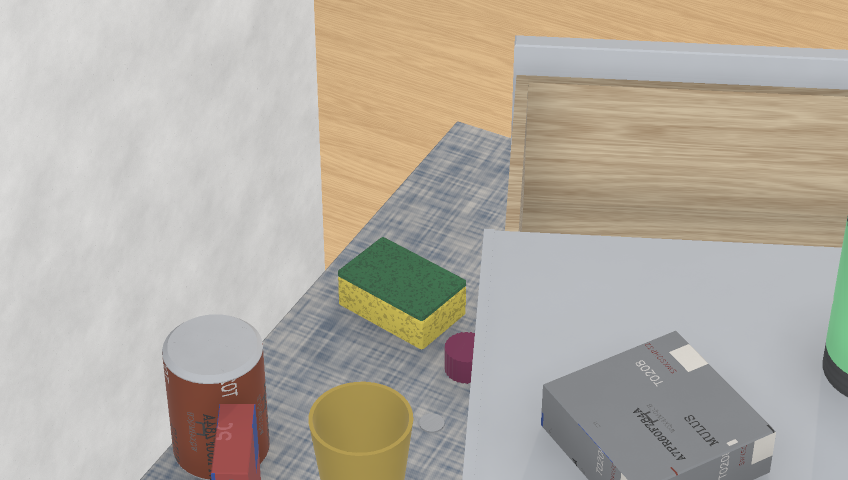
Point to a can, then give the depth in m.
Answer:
[210, 380], 1.448 m

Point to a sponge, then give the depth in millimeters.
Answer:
[402, 292], 1627 millimeters

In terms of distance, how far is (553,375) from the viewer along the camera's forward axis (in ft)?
3.381

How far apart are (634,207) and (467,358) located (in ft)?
0.961

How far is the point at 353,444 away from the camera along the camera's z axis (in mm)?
1481

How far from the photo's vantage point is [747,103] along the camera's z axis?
128.2 cm

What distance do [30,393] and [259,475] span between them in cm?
25.9

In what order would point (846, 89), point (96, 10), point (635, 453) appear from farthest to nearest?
point (96, 10) > point (846, 89) > point (635, 453)

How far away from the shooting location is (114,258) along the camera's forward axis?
170.4cm

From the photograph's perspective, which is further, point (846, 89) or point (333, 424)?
point (333, 424)

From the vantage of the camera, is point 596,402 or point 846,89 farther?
point 846,89

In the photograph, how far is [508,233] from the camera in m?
1.119

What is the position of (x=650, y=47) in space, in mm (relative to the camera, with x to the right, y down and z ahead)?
(144, -122, 1274)

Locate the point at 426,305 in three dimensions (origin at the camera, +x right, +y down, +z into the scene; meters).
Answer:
(0.002, 0.053, 1.615)

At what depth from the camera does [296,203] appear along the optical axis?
78.37 inches

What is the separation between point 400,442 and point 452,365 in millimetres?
195

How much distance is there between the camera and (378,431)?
1.472 meters

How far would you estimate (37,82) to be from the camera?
1520mm

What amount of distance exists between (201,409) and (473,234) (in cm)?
36.9
